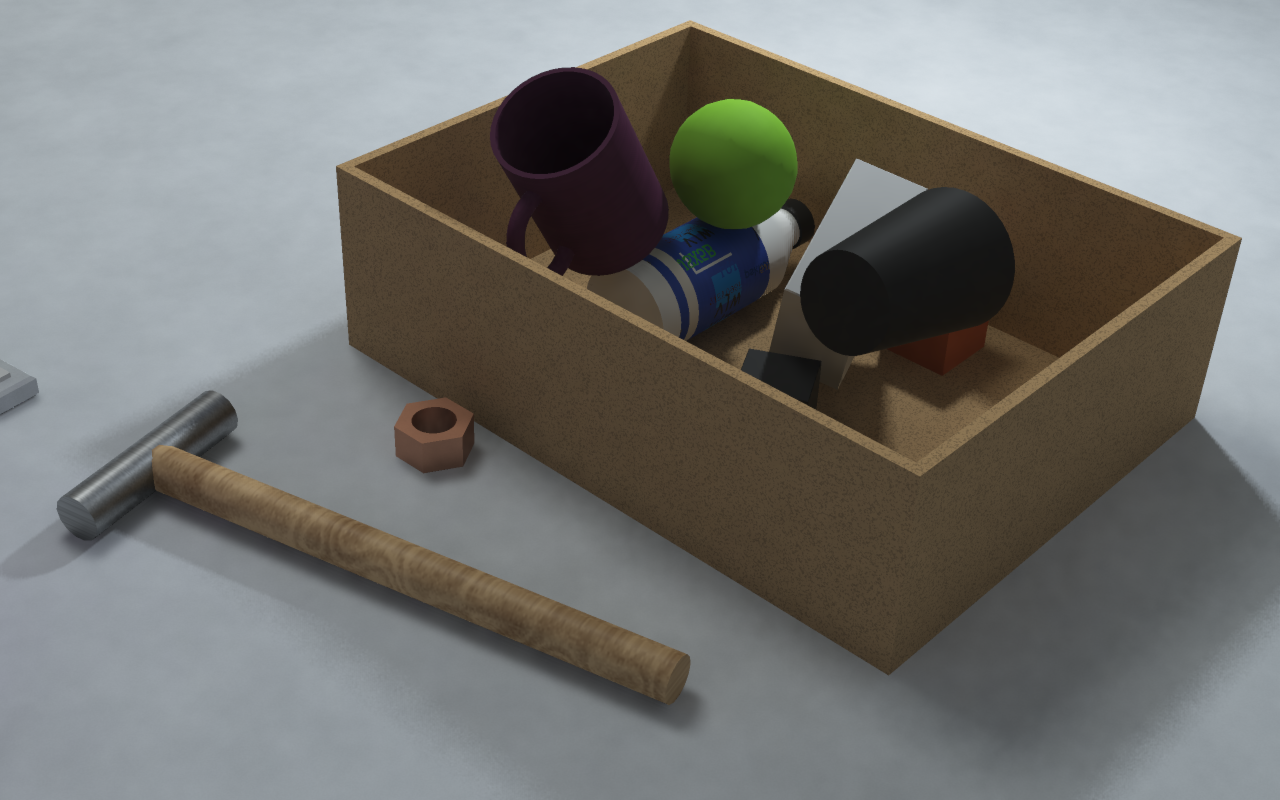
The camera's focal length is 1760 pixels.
the nut at (434, 435) depth from viewpoint (inches): 37.5
pixel (307, 325) camera depth (inches): 42.3
lens-to-hammer at (358, 549) distance (inches): 34.3
